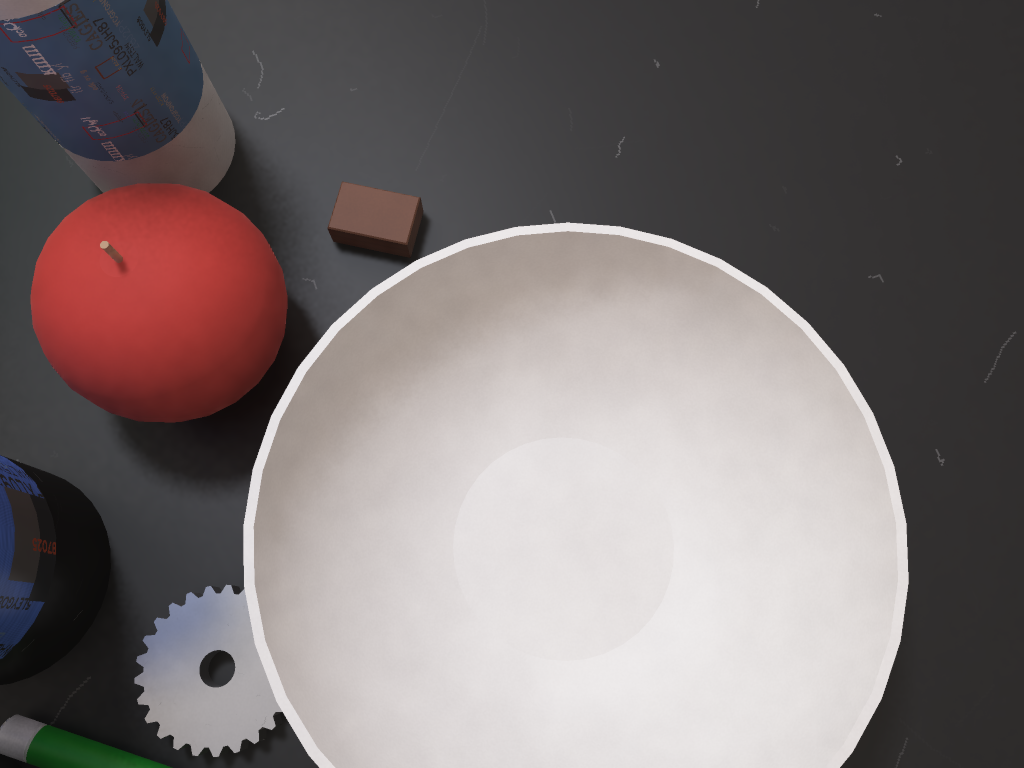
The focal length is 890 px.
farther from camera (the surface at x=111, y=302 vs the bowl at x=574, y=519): bowl at x=574, y=519
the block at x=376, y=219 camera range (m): 0.341
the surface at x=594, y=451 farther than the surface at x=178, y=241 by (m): 0.052
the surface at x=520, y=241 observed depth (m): 0.288
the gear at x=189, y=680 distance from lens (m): 0.298
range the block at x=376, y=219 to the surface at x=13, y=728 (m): 0.214
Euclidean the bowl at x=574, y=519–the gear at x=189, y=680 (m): 0.141
